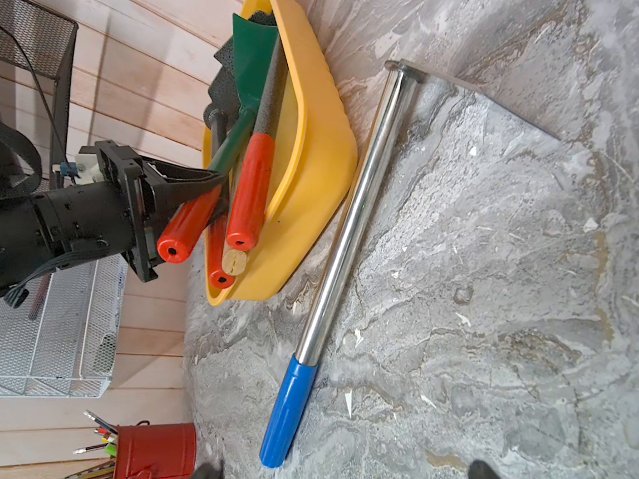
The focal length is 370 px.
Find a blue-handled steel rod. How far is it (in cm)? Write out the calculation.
Pixel: (338, 266)
Edge pixels: (275, 467), (407, 63)
Size in pixels = √((407 − 275)² + (467 − 63)²) = 425 px
Physical size ≈ 35.5 cm
Distance = focal length × physical size / size in pixels = 370 × 35.5 / 425 = 30.9 cm
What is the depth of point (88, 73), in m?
0.616
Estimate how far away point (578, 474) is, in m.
0.168
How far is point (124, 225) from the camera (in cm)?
30.0
